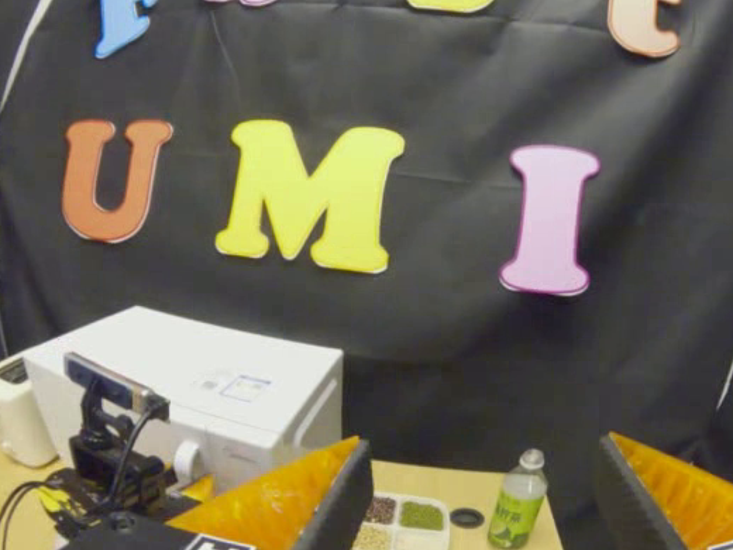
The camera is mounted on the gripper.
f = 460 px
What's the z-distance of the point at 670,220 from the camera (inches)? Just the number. 27.0
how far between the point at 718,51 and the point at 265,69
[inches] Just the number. 36.8
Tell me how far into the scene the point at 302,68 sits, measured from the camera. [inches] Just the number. 32.1
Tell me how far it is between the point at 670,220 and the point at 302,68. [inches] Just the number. 31.2
